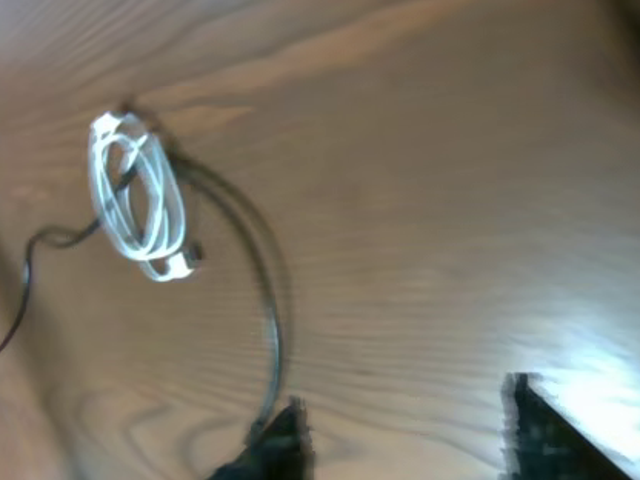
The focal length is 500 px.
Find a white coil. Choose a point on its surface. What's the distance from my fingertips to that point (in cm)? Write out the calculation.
Where the fingertips would meet: pixel (393, 445), depth: about 9.5 cm
White coil: pixel (150, 243), depth: about 33.3 cm
Ahead = object depth - fingertip depth = 33.3 - 9.5 = 23.8 cm
Right of the fingertips: about -16.3 cm
Down from the fingertips: about -4.7 cm
Total distance = sqrt(ahead^2 + right^2 + down^2) = sqrt(23.8^2 + (-16.3)^2 + (-4.7)^2) = 29.2 cm
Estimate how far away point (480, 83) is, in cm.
17.9
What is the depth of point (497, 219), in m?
0.19
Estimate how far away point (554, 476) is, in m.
0.07
